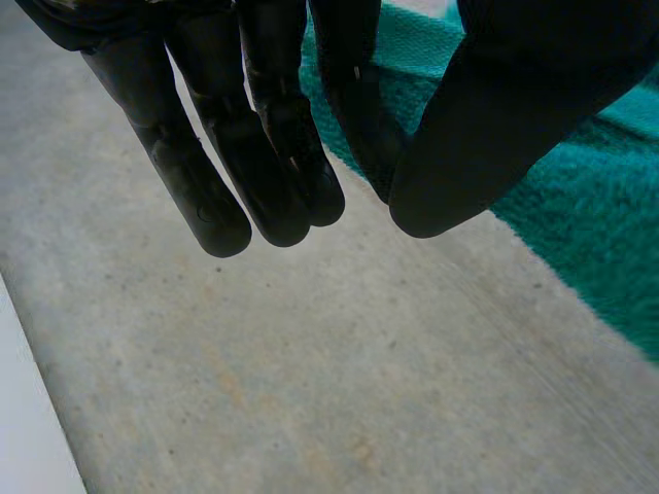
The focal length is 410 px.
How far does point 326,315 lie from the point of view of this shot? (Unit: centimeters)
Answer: roughly 58.3 centimetres
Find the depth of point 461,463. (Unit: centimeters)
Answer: roughly 49.1 centimetres
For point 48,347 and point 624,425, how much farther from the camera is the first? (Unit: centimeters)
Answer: roughly 12.3 centimetres
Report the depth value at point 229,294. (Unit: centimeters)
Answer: roughly 61.1 centimetres
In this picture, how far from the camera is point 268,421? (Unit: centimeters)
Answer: roughly 53.5 centimetres
